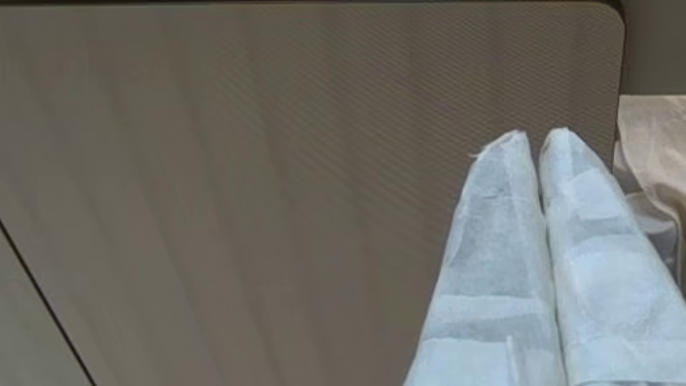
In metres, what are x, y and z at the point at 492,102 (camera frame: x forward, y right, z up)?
(0.479, 0.087, 0.052)

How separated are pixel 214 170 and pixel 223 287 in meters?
0.11

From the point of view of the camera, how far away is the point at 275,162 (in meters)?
0.54

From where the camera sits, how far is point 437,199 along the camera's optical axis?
53.5cm

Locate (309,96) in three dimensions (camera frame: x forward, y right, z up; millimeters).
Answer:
(498, -17, 56)

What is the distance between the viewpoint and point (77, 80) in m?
0.52

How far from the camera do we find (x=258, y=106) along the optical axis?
51.0 centimetres

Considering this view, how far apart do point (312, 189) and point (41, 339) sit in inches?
11.63

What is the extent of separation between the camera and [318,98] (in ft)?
1.64

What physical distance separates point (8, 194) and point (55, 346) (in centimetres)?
16.7

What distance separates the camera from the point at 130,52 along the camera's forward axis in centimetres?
50.0

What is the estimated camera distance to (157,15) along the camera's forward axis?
47.9 cm

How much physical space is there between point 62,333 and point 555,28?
0.46m

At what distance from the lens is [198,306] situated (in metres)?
0.65

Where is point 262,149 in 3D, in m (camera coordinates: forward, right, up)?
(0.532, -0.046, 0.027)

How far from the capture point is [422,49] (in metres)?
0.46
